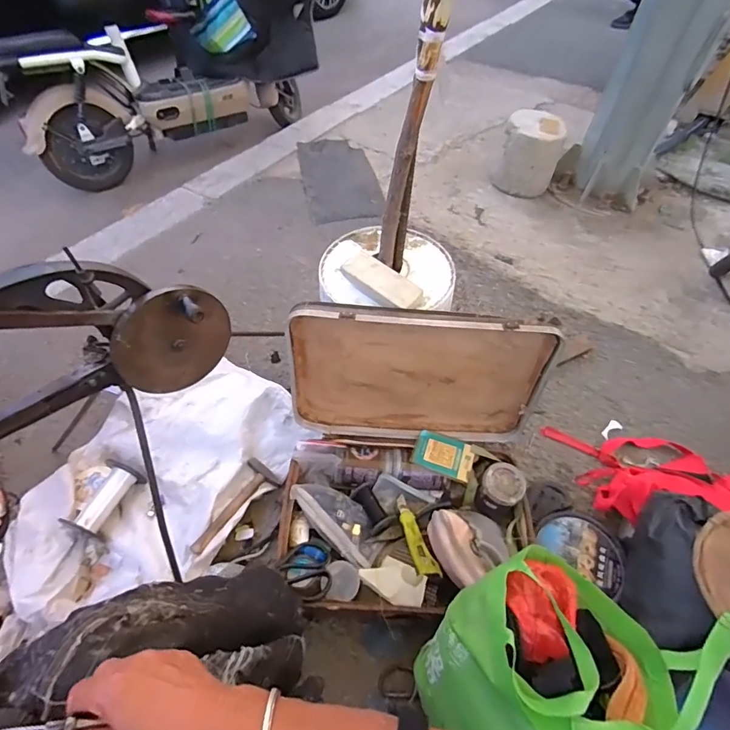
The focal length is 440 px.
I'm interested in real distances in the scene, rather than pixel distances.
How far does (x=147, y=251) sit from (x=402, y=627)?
1.375 metres

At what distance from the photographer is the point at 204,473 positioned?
0.967m

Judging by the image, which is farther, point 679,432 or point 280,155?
point 280,155

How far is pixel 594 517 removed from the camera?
95.5cm

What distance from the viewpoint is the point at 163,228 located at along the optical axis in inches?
62.88

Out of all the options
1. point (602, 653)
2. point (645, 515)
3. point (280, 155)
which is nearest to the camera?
point (602, 653)

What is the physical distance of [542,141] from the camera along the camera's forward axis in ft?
5.453

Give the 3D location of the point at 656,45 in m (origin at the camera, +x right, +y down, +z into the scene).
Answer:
(0.989, -1.084, 1.494)

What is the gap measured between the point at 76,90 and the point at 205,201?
0.777 m

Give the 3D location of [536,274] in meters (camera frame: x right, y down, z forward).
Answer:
(0.553, -0.291, 1.422)

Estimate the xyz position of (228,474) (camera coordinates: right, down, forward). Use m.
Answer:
(-0.295, 0.236, 0.954)

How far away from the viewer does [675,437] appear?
111.2cm

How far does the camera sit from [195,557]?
856mm

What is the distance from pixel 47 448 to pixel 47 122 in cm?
157.4

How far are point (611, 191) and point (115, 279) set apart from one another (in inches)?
74.47

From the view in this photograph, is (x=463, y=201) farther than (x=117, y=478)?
Yes

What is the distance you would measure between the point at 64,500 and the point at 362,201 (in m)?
1.224

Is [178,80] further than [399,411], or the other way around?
[178,80]

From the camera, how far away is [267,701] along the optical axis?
32.8cm

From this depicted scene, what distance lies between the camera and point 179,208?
1.677 metres

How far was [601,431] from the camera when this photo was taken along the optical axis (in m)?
1.081

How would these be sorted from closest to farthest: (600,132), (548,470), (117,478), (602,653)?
1. (602,653)
2. (117,478)
3. (548,470)
4. (600,132)

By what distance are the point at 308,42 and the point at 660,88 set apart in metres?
1.632
